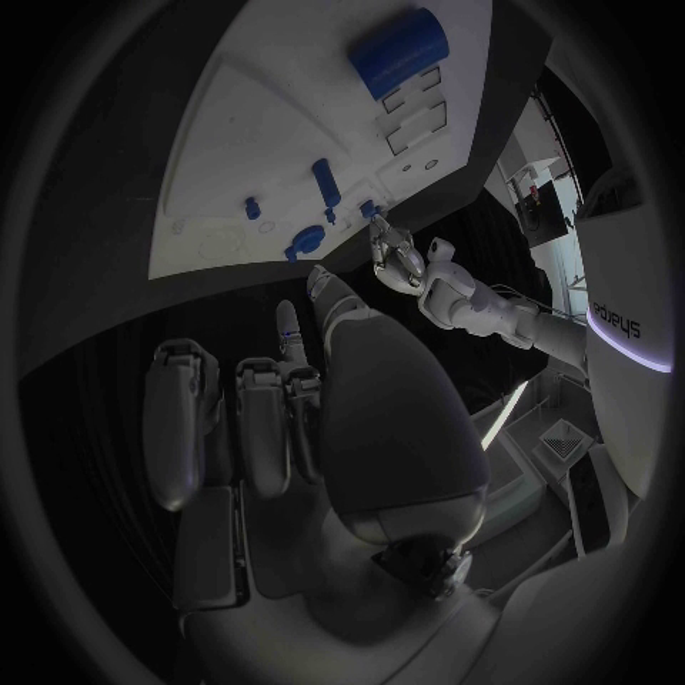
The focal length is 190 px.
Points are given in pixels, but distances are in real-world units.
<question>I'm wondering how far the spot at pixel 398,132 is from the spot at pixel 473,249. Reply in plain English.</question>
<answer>The straight-line distance between the spot at pixel 473,249 and the spot at pixel 398,132 is 137.5 cm.</answer>
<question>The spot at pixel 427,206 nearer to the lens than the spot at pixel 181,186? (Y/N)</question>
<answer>N</answer>
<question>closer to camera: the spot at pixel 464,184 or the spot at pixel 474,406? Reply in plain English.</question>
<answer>Between the spot at pixel 464,184 and the spot at pixel 474,406, the one closer to the camera is the spot at pixel 464,184.</answer>
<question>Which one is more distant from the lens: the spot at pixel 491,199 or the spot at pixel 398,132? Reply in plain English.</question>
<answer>Between the spot at pixel 398,132 and the spot at pixel 491,199, the one that lies farther from the camera is the spot at pixel 491,199.</answer>
